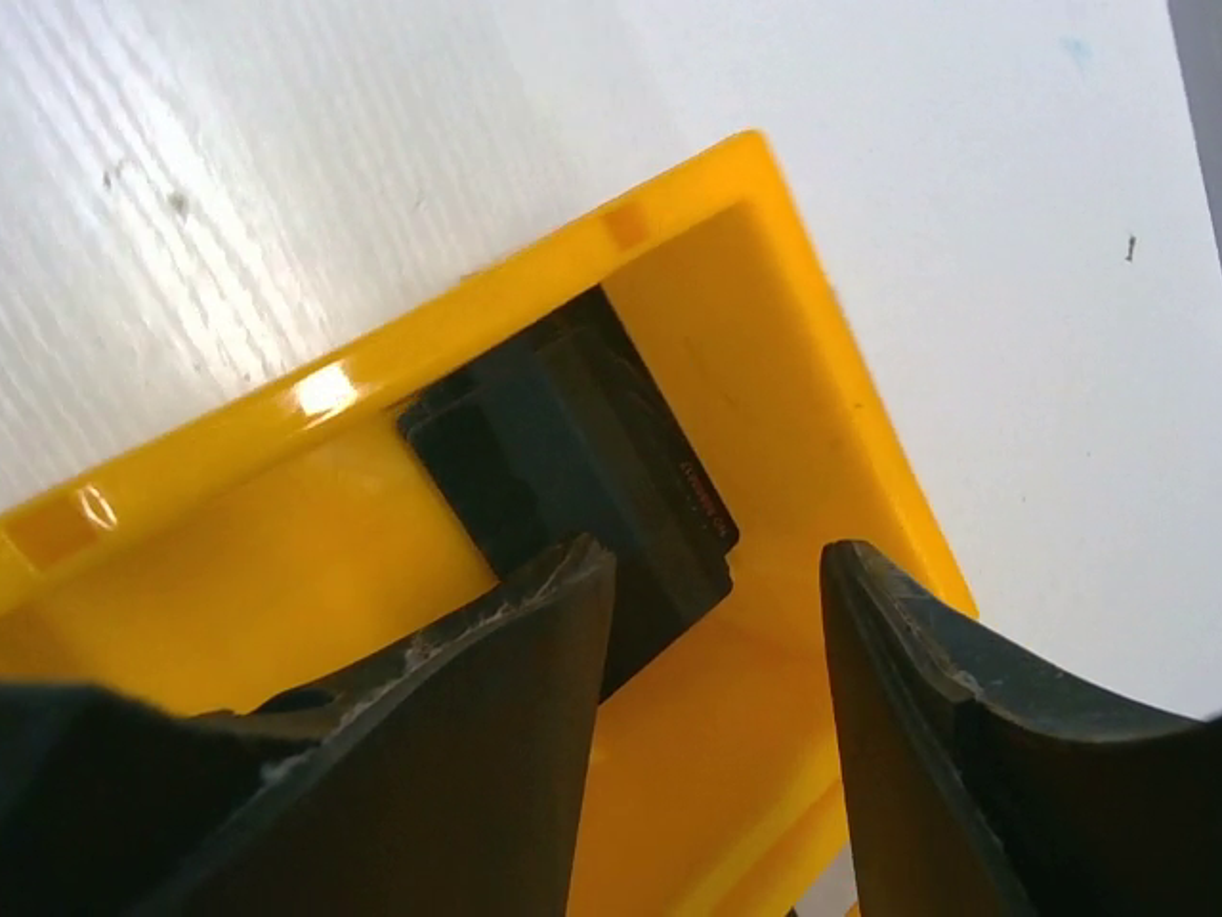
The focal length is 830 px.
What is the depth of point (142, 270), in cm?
16.4
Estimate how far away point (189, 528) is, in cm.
16.8
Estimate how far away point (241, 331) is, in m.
0.174
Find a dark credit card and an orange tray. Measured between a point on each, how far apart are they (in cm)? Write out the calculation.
Dark credit card: at (558, 432), depth ~ 20.4 cm
Orange tray: at (766, 344), depth ~ 16.9 cm
Offset in the image plane ~ 5.3 cm
Depth offset = 20.4 - 16.9 = 3.5 cm
Straight-line distance = sqrt(offset in the image plane**2 + depth offset**2) = sqrt(5.3**2 + 3.5**2) = 6.4 cm
